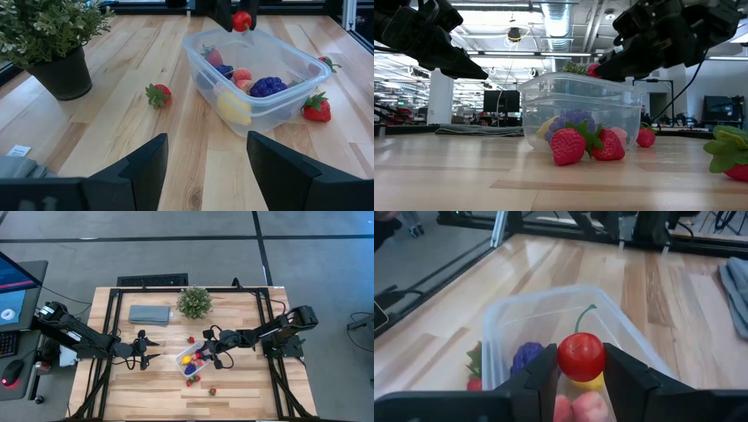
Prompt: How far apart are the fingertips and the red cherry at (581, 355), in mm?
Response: Roughly 16mm.

